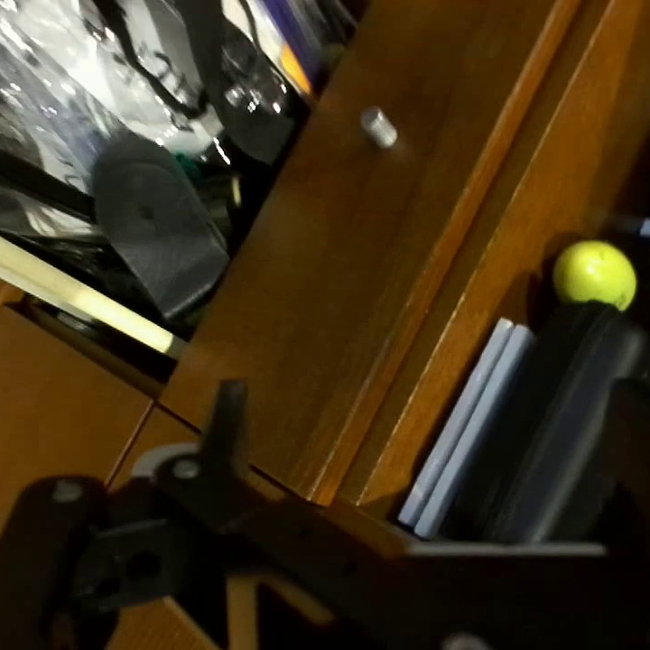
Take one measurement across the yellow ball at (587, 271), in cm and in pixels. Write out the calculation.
Physical size ≈ 3.9 cm
Opposite edges: (553, 267), (636, 279)
Apparent size = √((636 − 553)² + (279 − 267)²) = 84 px
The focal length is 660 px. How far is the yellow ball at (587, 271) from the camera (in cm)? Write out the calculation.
Distance from the camera = focal length × physical size ÷ apparent size = 660 × 3.9 ÷ 84 = 30.6 cm
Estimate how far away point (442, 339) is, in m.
0.295
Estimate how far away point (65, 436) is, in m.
0.395
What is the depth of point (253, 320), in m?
0.341
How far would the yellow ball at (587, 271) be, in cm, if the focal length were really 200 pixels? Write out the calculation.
Distance from the camera = focal length × physical size ÷ apparent size = 200 × 3.9 ÷ 84 = 9.3 cm
